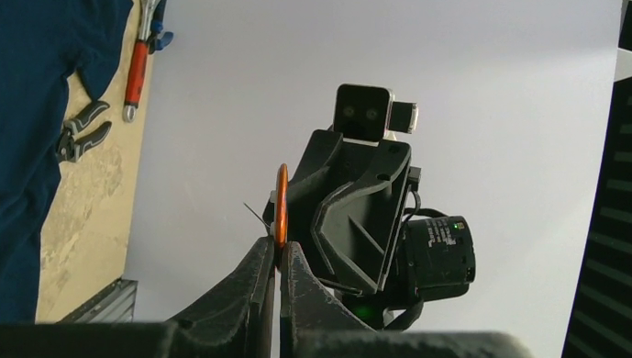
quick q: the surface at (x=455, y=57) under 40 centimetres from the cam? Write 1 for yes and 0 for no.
0
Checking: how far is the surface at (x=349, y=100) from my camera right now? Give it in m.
approx. 0.315 metres
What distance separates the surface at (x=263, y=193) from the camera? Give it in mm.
approx. 806 millimetres
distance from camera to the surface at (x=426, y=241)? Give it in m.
approx. 0.320 metres
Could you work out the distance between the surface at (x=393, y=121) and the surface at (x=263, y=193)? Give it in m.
approx. 0.527 metres
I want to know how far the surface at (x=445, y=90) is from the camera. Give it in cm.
approx. 81.4 centimetres
